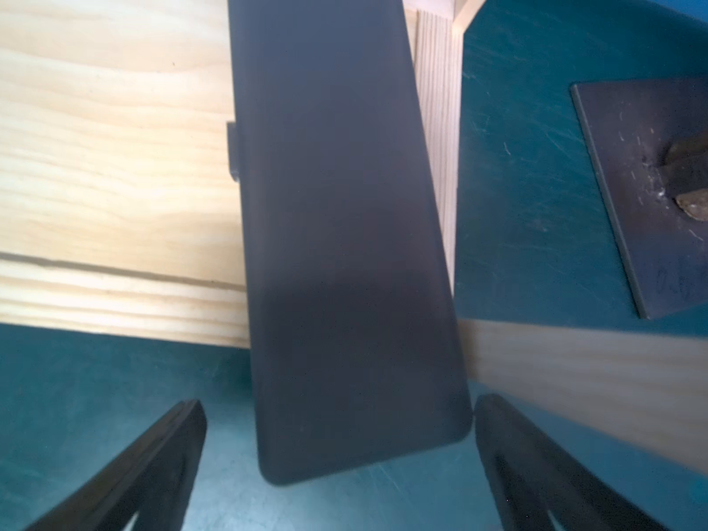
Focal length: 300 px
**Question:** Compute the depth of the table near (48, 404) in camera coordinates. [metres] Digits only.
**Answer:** 0.113

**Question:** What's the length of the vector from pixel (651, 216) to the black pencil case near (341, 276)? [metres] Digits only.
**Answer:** 0.221

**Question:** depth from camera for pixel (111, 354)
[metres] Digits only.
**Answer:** 0.120

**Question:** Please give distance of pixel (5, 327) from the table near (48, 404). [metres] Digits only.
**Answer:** 0.034

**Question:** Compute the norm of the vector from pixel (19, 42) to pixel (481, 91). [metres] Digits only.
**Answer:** 0.230

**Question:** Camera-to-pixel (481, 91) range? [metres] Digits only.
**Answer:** 0.188

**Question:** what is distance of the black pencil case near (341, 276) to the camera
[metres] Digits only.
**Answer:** 0.105

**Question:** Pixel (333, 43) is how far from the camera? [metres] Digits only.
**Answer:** 0.119

